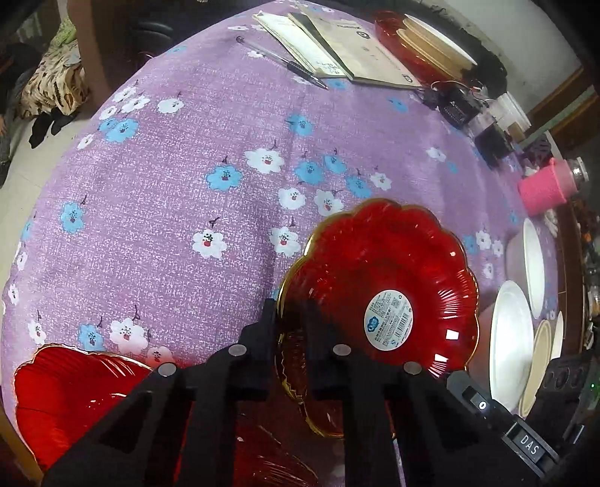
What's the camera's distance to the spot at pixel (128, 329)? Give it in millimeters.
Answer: 106 mm
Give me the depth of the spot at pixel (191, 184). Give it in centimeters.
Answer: 13.7 cm
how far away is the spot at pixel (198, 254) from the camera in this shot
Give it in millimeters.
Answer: 128 mm
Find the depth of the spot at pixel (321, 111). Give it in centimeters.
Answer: 18.2 cm
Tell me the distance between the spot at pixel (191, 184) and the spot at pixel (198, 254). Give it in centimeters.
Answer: 4.6 cm
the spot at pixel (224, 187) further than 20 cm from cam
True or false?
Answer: false
